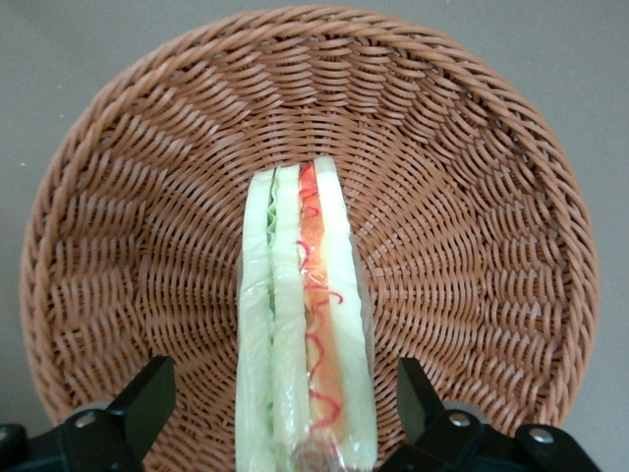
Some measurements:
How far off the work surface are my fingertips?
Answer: about 0.087m
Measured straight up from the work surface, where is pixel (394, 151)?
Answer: about 0.016m
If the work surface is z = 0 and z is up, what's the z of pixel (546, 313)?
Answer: about 0.049m
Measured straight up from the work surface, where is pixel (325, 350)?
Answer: about 0.111m
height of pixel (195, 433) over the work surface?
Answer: about 0.019m
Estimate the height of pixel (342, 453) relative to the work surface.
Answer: about 0.129m
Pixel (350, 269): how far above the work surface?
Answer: about 0.087m
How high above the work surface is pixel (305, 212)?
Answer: about 0.069m
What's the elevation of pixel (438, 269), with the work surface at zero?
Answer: about 0.019m
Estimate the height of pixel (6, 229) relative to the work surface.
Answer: about 0.000m
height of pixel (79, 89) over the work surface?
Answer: about 0.000m
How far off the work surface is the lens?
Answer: about 0.246m
